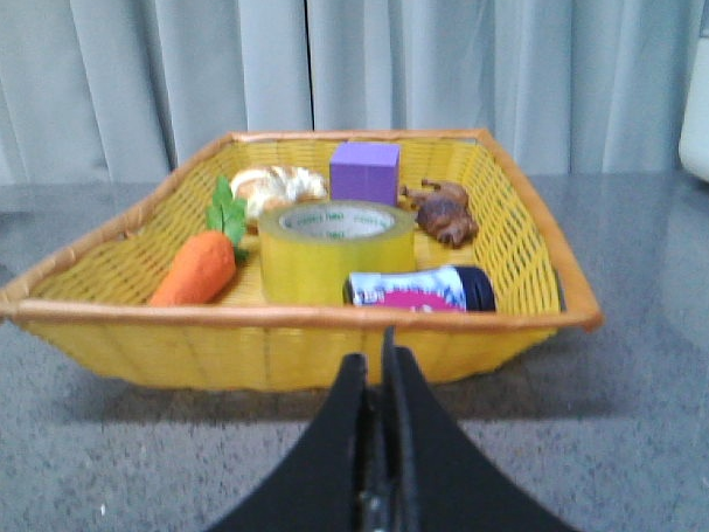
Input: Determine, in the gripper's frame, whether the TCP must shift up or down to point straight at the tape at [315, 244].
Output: Down.
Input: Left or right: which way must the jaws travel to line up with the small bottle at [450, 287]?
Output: Right.
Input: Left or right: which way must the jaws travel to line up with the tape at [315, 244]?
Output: Left.
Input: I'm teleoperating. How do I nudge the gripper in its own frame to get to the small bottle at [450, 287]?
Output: Right 0.040 meters, down 0.063 meters and forward 0.184 meters.
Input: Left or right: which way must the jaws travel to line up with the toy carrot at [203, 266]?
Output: Left.
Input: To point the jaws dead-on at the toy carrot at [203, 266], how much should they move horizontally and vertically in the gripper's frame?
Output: Left 0.117 meters and down 0.085 meters.
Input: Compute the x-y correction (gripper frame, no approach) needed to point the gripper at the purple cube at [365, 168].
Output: Left 0.009 meters and down 0.052 meters.
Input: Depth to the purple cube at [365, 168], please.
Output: Roughly 0.515 meters.
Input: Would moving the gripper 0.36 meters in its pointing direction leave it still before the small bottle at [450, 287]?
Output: Nope.
